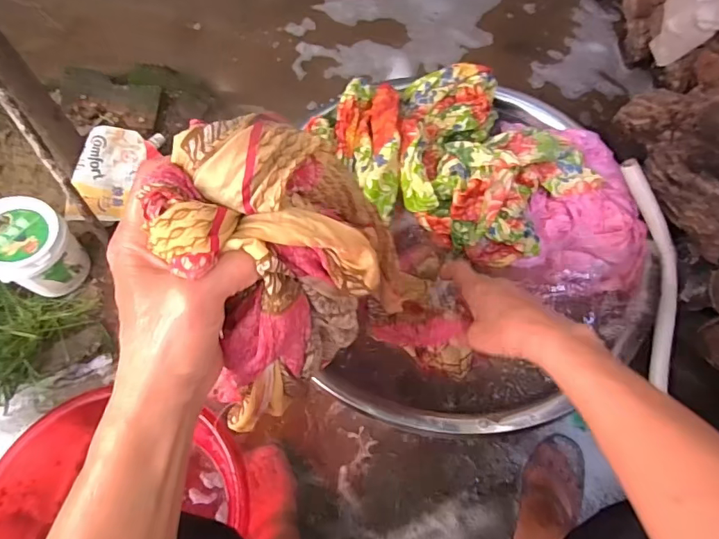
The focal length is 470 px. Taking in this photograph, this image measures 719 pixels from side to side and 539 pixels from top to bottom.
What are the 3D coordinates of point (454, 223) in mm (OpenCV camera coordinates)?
(150, -73, 747)

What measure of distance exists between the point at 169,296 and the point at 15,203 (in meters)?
0.71

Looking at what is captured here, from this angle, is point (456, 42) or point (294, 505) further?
point (456, 42)

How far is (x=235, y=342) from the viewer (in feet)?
0.88

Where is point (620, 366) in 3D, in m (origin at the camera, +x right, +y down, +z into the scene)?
(0.191, 0.071, 0.346)

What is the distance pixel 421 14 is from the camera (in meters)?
1.21

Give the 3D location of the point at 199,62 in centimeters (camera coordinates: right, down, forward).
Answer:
(-38.5, -49.8, 113.6)

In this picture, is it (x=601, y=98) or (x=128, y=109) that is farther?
(x=601, y=98)

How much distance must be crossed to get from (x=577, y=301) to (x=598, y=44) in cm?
78.5

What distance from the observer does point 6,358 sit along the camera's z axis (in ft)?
2.39

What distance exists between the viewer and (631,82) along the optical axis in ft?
3.67

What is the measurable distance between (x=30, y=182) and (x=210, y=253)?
3.107 feet

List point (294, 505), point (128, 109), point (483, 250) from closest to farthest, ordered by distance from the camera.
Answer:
1. point (294, 505)
2. point (483, 250)
3. point (128, 109)

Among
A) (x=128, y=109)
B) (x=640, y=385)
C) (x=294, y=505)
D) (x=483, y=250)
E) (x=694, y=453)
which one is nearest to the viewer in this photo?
(x=694, y=453)

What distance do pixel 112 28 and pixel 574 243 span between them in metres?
1.10

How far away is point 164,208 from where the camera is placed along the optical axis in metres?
0.22

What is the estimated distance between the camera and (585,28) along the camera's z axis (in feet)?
3.87

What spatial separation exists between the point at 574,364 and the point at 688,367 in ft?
1.79

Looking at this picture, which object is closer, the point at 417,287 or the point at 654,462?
the point at 654,462

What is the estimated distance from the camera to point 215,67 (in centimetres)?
113.9

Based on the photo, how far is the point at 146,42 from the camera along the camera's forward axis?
1.12 metres

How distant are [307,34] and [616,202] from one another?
33.35 inches

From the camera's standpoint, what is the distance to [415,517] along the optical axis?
722 millimetres
